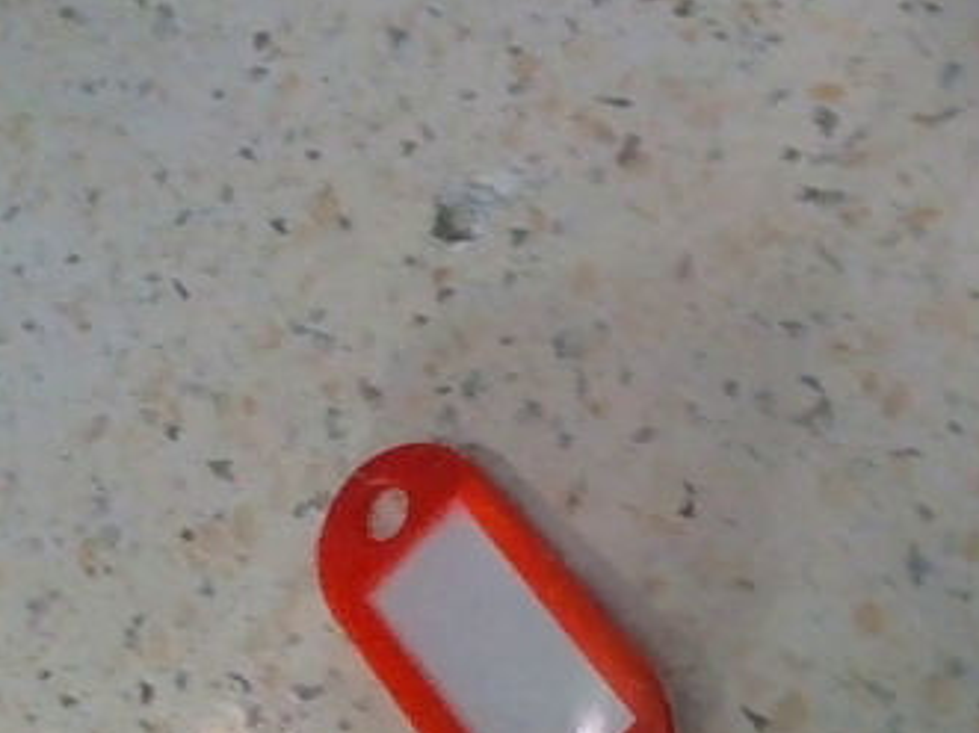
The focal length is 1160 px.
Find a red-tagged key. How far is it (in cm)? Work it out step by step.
Location: (542, 710)
Edge pixels: (405, 715), (583, 587)
Span in pixels = √((583 - 405)² + (715 - 587)²) = 219 px
Real span ≈ 2.3 cm
Depth = focal length · real span / span in pixels = 1160 · 2.3 / 219 = 12.2 cm
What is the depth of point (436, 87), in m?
0.134
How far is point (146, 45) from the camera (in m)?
0.151
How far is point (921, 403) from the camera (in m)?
0.109
